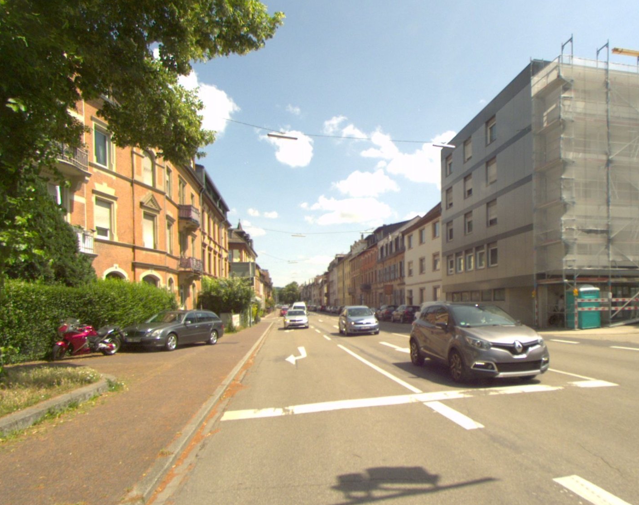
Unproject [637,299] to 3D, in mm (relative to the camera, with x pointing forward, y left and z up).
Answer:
(18969, -16368, -2336)

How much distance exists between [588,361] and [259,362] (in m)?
9.64

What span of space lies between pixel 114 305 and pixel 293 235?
2621 cm

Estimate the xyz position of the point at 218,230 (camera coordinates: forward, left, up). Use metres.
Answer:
(43.75, 9.66, 1.95)

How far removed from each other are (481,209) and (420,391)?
77.4ft

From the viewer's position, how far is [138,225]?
76.3 feet

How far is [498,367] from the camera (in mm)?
7257

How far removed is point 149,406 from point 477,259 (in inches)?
1014

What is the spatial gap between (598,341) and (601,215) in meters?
8.61

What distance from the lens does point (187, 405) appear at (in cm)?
714

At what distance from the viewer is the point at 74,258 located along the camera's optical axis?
49.4 feet

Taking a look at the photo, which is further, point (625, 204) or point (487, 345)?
point (625, 204)

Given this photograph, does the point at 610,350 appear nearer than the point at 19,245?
No

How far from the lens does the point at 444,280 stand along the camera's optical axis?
33974mm

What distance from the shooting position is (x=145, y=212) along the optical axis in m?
23.9

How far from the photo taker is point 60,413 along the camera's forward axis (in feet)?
20.6

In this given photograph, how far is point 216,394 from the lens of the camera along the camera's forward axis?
8.04m

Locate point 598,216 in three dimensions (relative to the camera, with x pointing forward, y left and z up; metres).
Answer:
(20.23, -14.67, 1.96)

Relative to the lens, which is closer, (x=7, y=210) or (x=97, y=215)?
(x=7, y=210)

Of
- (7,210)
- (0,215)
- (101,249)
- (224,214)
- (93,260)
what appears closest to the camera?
(7,210)

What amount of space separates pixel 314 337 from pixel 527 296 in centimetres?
1329

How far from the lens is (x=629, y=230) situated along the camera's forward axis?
19.3 m

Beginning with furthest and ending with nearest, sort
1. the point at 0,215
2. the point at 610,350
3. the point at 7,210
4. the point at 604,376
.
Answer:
the point at 610,350 → the point at 604,376 → the point at 0,215 → the point at 7,210
